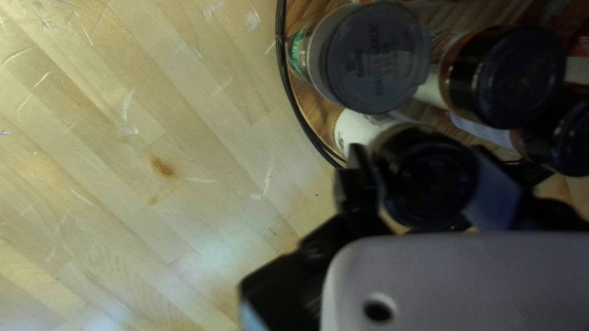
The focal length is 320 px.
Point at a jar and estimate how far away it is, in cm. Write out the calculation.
Position in the image: (494, 83)
Endpoints: (478, 122), (507, 26)
Apparent size = sqrt((507 - 478)**2 + (122 - 26)**2) = 100 px
True size ~ 4.1 cm
Distance = focal length * true size / apparent size = 320 * 4.1 / 100 = 13.1 cm
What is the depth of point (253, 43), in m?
0.243
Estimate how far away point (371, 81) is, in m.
0.123
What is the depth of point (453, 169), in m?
0.140
